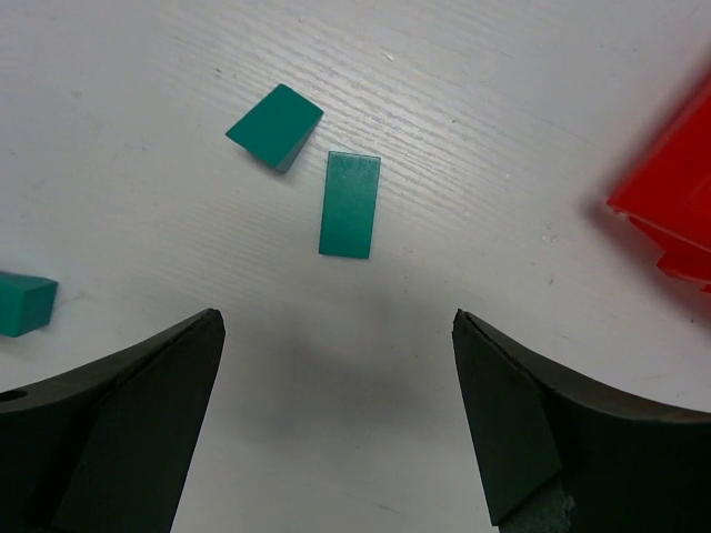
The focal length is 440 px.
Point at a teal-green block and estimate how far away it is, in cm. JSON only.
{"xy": [272, 132], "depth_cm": 19.3}
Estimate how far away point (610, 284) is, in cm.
23.0
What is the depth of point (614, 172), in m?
0.220
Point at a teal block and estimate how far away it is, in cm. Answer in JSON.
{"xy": [351, 172], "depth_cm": 20.9}
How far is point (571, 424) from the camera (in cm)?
7.0
